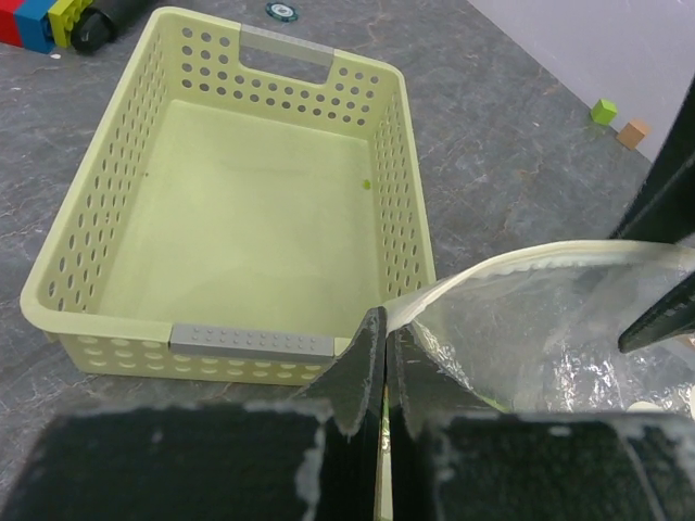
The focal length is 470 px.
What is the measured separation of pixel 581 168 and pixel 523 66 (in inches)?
8.81

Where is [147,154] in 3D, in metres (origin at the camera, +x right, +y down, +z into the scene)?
(-0.157, -0.084, 0.387)

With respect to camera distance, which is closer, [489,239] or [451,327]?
[451,327]

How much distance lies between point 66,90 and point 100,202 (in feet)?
0.62

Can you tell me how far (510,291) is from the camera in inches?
6.73

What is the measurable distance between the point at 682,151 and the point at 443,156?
0.33 m

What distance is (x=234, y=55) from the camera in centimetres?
40.8

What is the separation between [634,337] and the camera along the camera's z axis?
0.628 feet

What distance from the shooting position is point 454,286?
0.504 feet

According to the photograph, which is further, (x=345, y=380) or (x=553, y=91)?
(x=553, y=91)

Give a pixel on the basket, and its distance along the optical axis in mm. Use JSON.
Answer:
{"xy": [252, 341], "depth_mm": 237}

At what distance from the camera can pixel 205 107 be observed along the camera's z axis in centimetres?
44.3

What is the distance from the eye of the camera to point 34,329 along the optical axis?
300 millimetres

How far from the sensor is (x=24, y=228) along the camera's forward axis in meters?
0.34

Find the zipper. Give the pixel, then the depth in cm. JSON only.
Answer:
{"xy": [533, 257], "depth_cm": 16.8}

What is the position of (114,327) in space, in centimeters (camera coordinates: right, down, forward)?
(-10.7, 3.1, 22.9)

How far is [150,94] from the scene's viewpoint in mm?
379

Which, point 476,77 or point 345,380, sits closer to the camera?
point 345,380

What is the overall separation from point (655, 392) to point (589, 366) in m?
0.04
